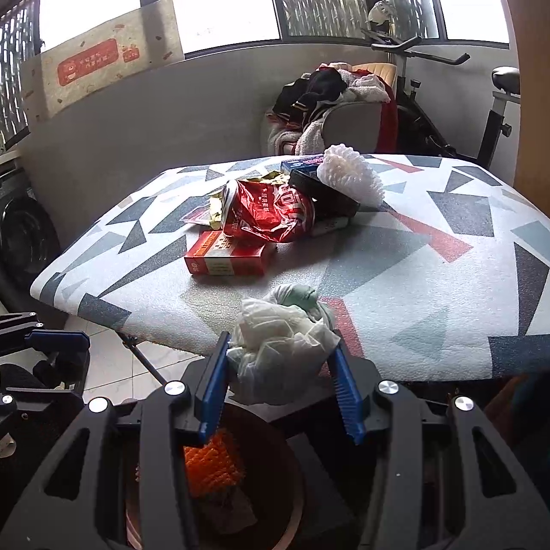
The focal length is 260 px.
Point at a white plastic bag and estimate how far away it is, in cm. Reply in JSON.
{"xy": [279, 350], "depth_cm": 10.3}
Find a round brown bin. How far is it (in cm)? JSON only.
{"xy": [277, 460], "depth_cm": 26.0}
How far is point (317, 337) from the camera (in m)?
0.11
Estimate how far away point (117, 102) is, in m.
0.93
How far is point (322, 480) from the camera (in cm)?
41.1
